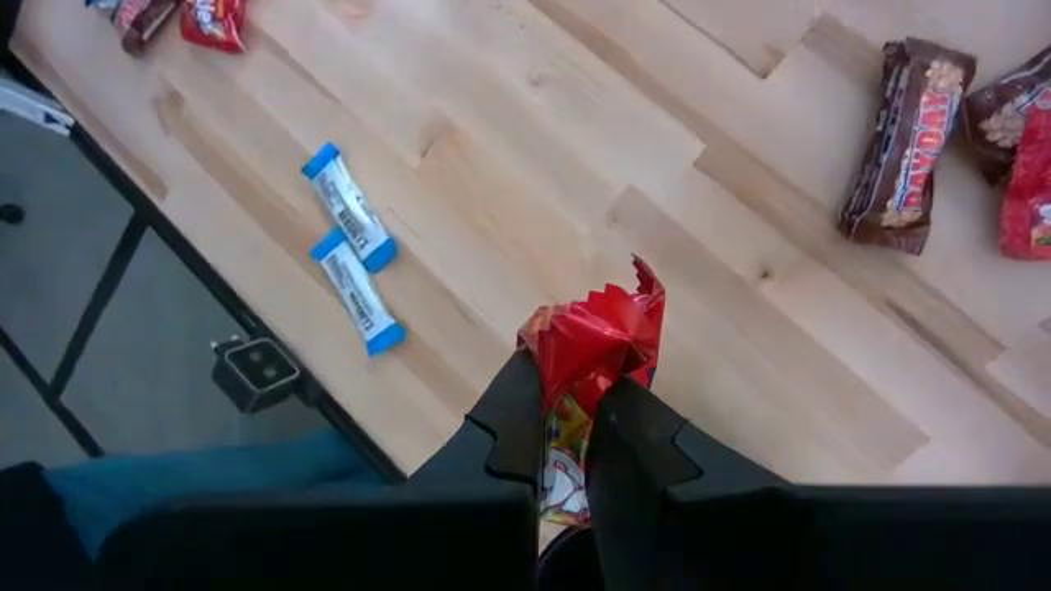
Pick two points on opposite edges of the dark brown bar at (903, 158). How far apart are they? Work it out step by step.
True size ≈ 9.6 cm
Edges: (881, 245), (933, 43)
Size in the image = sqrt((933 - 881)^2 + (245 - 43)^2) = 209 px
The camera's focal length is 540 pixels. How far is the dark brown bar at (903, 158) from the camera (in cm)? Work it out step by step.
Depth = focal length * true size / size in the image = 540 * 9.6 / 209 = 24.8 cm
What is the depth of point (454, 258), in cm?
37.2
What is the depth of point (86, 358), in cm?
186.7
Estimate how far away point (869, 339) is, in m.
0.290
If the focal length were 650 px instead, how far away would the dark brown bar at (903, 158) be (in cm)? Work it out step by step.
Depth = focal length * true size / size in the image = 650 * 9.6 / 209 = 29.9 cm
